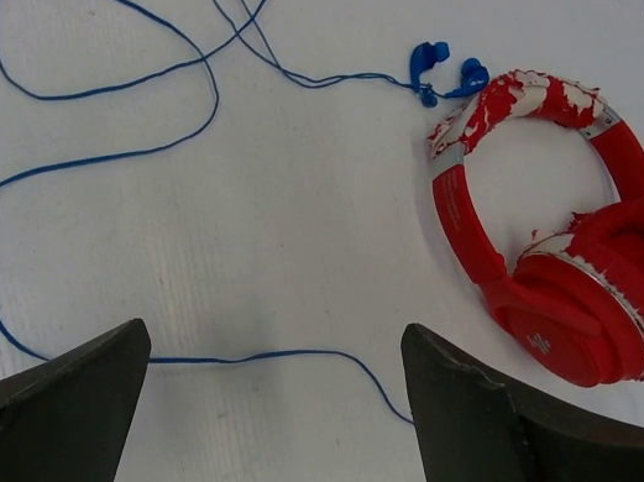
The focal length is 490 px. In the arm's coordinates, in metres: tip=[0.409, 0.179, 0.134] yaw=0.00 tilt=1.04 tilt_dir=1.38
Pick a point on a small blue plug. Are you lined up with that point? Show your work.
Small blue plug: at (420, 66)
Spot straight below the gripper: (216, 336)
Gap right in the picture ≈ 0.119 m
Gap up in the picture ≈ 0.167 m
Picture right, in the arm's axes = (cos(yaw), sin(yaw)) = (cos(0.00), sin(0.00)) = (1.000, 0.000)
Picture up, in the arm's axes = (-sin(yaw), cos(yaw)) = (0.000, 1.000)
Move = gap right × picture right + gap up × picture up = 0.119 × (1.000, 0.000) + 0.167 × (0.000, 1.000) = (0.119, 0.167) m
Target = tip + move = (0.409, 0.179) + (0.119, 0.167) = (0.528, 0.346) m
Distance to move = √(0.119² + 0.167²) = 0.205 m
Lined up (within 0.02 m)? 0.205 ≥ 0.02, so no
